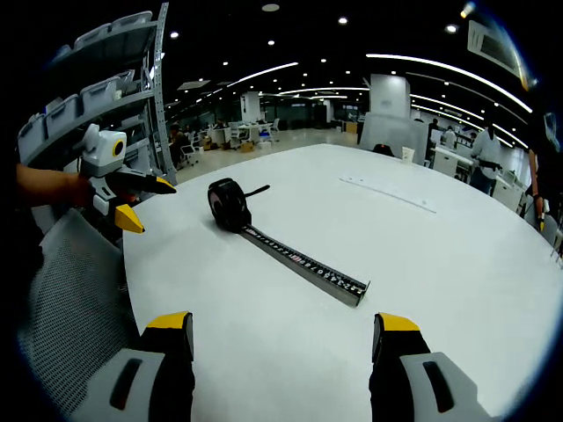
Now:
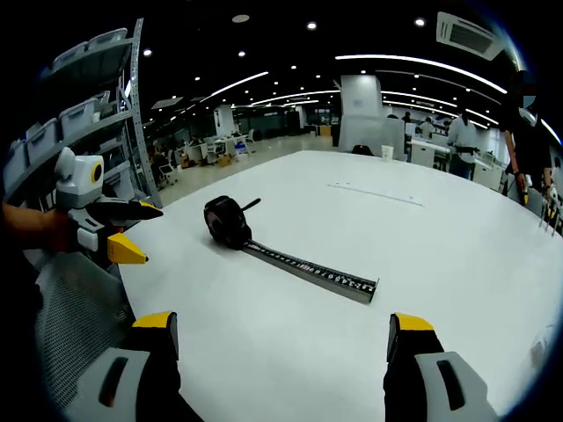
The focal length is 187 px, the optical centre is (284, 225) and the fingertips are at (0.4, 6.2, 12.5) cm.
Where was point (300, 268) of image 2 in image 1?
[291, 259]
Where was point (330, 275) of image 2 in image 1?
[320, 270]
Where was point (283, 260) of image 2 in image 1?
[276, 248]
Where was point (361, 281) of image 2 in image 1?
[350, 282]
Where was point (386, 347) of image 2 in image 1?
[371, 348]
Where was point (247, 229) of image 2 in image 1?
[247, 213]
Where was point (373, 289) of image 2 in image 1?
[361, 292]
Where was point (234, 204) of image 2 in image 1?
[236, 187]
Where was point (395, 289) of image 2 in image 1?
[387, 295]
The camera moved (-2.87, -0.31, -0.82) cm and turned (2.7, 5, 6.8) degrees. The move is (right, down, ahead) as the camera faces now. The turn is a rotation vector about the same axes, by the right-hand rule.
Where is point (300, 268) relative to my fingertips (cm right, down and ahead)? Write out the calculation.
Match in image 1: (291, 259)
Lens distortion: small
With the camera's turn undone = (291, 259) rotated by (-2.7, -5, -6.8) degrees = (279, 268)
Parallax in x = 279 - 300 = -21 px
Pixels from centre = 279 - 284 = -5 px
Depth = (focal length * move right - pixels from centre * move ahead) / parallax = (187 * (-2.87) - (-5) * (-0.82)) / (-21) = (-536.69 - 4.1) / (-21) = -540.79 / (-21) = 25.8 cm
Right of the camera: about 2.2 cm
Down from the camera: about 6.2 cm
From the fingertips = (right, down, depth) - fingertips = (2.2, 6.2, 25.8) - (0.4, 6.2, 12.5) = (1.8, 0.0, 13.3) cm
Would the fingertips close on that exact spot? no
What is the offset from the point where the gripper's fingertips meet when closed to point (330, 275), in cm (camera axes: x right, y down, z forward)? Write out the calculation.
Match in image 1: (320, 270)
Lens distortion: small
With the camera's turn undone = (320, 270) rotated by (-2.7, -5, -6.8) degrees = (309, 275)
Parallax in x = 309 - 330 = -21 px
Pixels from centre = 309 - 284 = 25 px
Depth = (focal length * move right - pixels from centre * move ahead) / parallax = (187 * (-2.87) - 25 * (-0.82)) / (-21) = (-536.69 - (-20.5)) / (-21) = -516.19 / (-21) = 24.6 cm
Right of the camera: about 6.3 cm
Down from the camera: about 7.0 cm
From the fingertips = (right, down, depth) - fingertips = (6.3, 7.0, 24.6) - (0.4, 6.2, 12.5) = (5.9, 0.8, 12.1) cm
Would the fingertips close on that exact spot? no
